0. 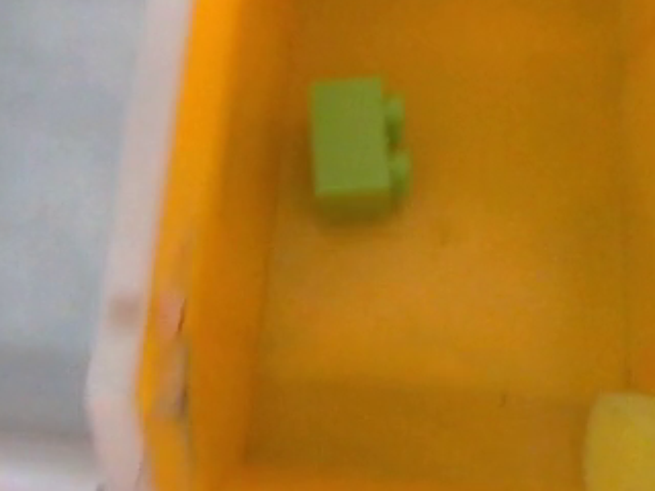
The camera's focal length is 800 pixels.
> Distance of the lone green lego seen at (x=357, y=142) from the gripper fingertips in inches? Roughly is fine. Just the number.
5
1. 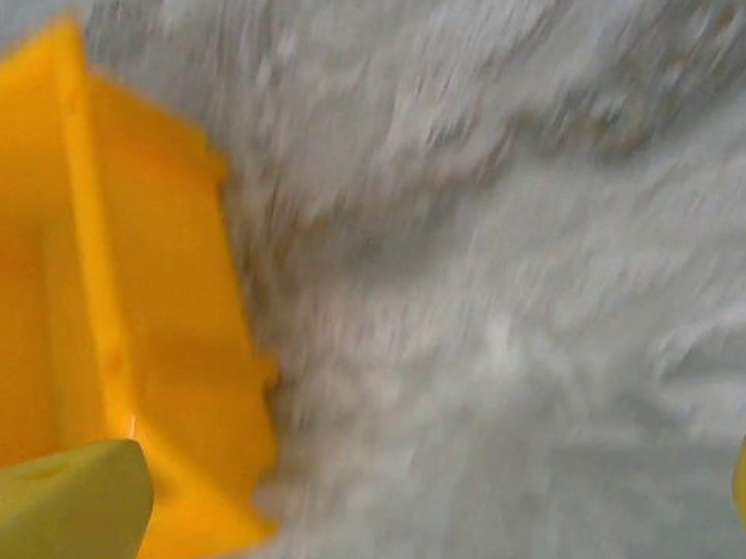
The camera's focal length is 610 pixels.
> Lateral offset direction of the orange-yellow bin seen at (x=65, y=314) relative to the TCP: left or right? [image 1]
left
